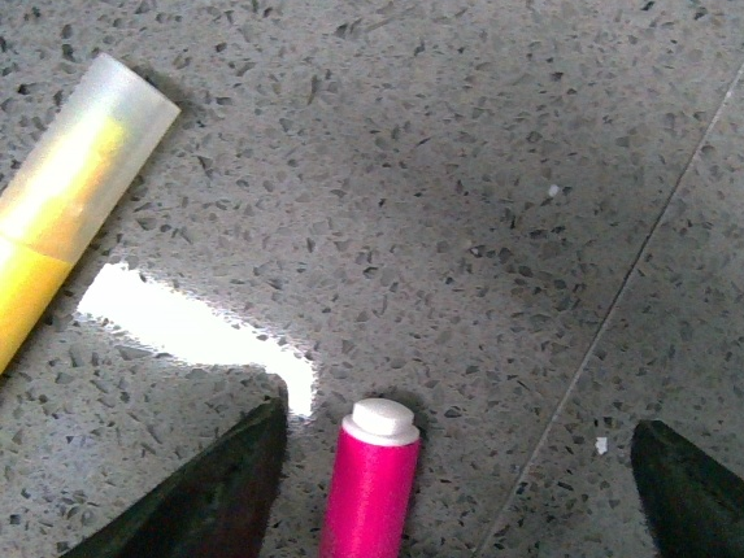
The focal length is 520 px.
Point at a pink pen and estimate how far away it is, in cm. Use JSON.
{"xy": [366, 519], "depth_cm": 9.3}
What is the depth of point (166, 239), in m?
0.096
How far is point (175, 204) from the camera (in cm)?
9.6
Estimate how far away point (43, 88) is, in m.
0.092
